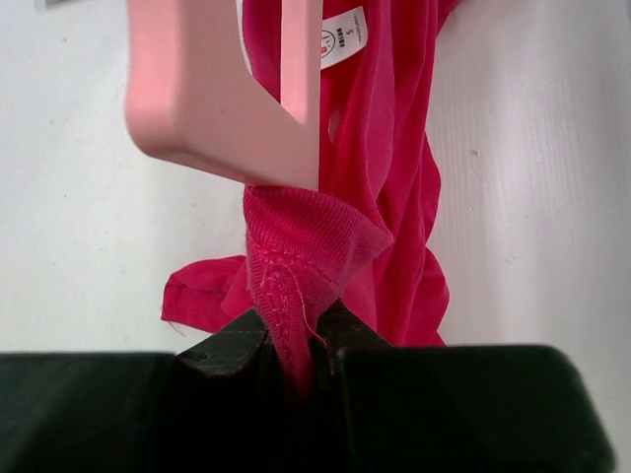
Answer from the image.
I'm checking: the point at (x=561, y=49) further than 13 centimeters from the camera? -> Yes.
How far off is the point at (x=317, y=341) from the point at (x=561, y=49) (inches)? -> roughly 12.4 inches
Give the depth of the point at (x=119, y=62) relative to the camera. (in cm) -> Approximately 40.3 centimeters.
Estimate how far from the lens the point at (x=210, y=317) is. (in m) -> The depth is 0.355 meters.
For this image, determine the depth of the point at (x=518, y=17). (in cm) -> I'd estimate 29.1 centimeters.
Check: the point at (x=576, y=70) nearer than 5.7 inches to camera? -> No.
